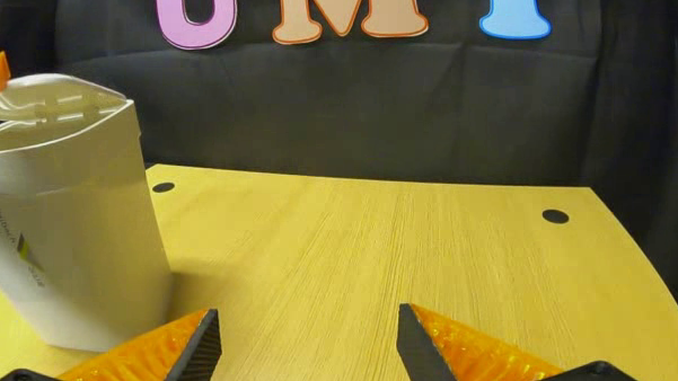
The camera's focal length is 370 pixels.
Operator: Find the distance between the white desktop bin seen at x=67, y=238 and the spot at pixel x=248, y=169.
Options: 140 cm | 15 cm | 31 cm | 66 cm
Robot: 66 cm
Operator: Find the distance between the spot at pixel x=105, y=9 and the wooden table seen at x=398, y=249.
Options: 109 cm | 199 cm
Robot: 109 cm
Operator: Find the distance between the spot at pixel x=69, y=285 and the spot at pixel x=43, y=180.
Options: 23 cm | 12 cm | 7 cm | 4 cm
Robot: 12 cm
